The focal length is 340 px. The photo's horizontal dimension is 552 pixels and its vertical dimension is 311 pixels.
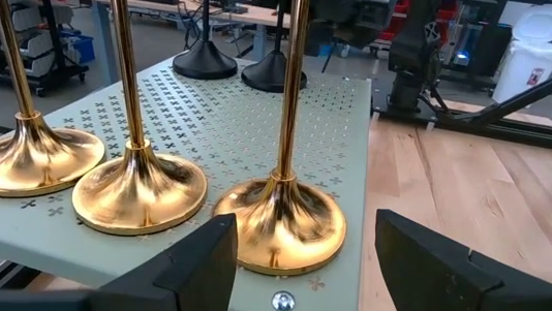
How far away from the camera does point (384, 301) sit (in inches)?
12.21

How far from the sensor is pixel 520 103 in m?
0.612

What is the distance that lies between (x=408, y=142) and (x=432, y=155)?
50 mm

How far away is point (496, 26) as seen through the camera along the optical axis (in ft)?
11.174

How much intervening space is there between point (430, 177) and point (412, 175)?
0.089 feet

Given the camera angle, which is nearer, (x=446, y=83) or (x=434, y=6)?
(x=434, y=6)

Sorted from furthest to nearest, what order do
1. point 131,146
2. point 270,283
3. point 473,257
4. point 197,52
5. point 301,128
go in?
point 197,52 → point 301,128 → point 131,146 → point 270,283 → point 473,257

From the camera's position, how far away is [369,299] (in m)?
0.311

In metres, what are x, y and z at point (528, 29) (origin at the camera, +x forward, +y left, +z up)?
(3.232, -2.446, 1.219)

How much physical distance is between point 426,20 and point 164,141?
1.726 feet

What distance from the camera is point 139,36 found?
387.0 centimetres

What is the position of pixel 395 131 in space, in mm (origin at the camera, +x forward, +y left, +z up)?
(633, -226, 45)

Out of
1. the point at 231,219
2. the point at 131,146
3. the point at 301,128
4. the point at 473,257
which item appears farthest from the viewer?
the point at 301,128

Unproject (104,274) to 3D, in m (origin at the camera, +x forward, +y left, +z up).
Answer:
(0.136, 0.070, -0.049)

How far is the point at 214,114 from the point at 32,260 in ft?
0.544

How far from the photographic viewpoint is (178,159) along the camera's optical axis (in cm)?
19.4

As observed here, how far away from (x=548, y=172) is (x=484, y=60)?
3659 mm

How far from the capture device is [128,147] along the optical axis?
0.532 ft

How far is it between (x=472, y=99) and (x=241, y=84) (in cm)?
365.3

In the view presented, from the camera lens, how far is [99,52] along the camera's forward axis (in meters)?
2.674

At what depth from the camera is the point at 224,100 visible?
0.995 feet

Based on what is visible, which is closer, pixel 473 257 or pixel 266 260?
pixel 473 257

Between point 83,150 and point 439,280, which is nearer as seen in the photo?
point 439,280
